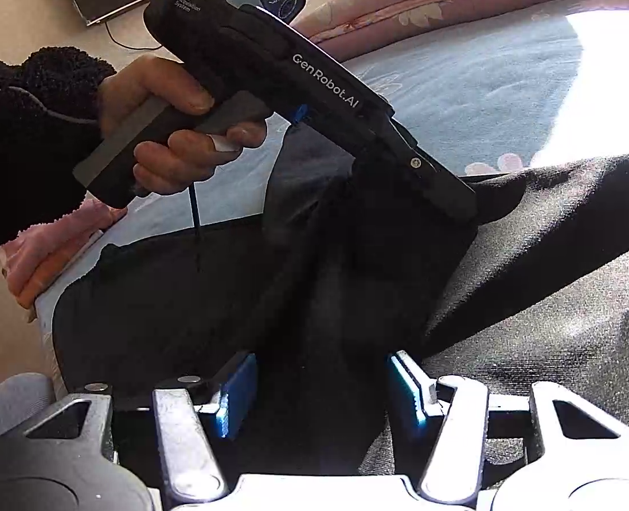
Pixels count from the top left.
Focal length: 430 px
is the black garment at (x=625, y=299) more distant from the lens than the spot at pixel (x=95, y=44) no
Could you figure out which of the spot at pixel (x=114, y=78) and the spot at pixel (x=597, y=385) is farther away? I think the spot at pixel (x=114, y=78).
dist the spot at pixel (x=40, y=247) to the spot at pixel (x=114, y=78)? 20.7 in
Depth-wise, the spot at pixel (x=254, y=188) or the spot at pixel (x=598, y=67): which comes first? The spot at pixel (x=598, y=67) is closer to the camera.
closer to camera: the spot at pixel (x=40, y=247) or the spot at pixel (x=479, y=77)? The spot at pixel (x=479, y=77), by the look of it.
